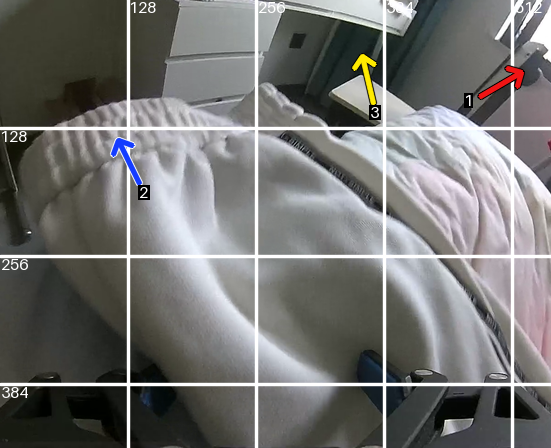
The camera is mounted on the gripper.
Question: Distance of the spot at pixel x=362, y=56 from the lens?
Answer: Close to 165.4 centimetres.

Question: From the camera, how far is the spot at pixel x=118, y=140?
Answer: Roughly 14.7 centimetres.

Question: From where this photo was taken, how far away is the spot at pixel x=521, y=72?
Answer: That's 71.4 centimetres.

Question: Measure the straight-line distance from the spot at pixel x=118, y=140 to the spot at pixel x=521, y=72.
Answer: approx 102.4 centimetres

